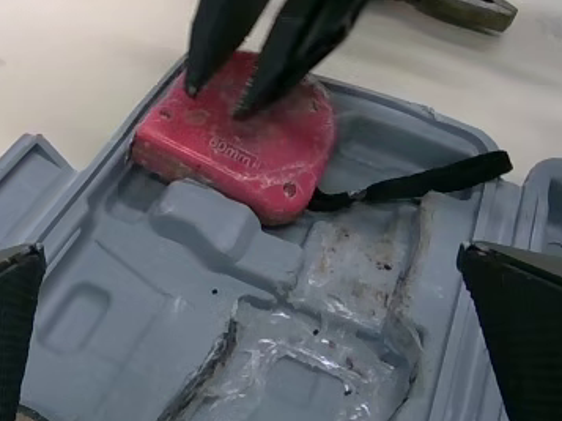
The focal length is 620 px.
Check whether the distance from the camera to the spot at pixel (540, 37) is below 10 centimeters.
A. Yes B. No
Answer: B
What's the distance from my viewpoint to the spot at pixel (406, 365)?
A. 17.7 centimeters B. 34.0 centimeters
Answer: A
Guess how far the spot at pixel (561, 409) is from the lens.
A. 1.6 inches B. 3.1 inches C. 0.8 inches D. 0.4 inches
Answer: B
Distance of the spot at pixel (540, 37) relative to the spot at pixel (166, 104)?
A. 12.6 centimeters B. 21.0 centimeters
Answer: B
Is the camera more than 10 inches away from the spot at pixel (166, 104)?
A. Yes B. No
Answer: B
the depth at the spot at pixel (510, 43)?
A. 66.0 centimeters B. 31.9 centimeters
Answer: B
